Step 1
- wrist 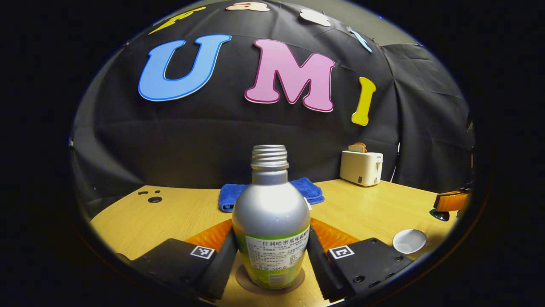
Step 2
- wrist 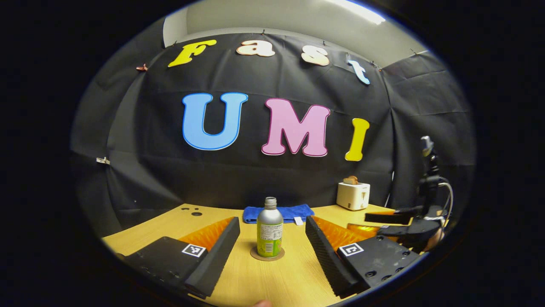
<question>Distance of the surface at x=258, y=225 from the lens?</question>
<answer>Roughly 10.8 in.</answer>
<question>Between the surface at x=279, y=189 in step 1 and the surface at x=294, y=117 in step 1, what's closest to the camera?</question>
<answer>The surface at x=279, y=189 in step 1.</answer>
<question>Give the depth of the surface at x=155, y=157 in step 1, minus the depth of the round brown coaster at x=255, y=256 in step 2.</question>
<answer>2.9 in.</answer>
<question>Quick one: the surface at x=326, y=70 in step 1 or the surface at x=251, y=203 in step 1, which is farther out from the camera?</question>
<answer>The surface at x=326, y=70 in step 1.</answer>
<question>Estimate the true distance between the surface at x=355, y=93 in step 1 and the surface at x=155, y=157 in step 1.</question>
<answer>Roughly 35.8 in.</answer>
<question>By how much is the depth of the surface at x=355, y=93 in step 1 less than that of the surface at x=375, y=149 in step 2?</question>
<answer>9.9 in.</answer>
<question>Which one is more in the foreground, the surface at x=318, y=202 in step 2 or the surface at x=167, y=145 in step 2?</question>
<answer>The surface at x=167, y=145 in step 2.</answer>
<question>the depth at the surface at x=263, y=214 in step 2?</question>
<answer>Roughly 11.0 in.</answer>
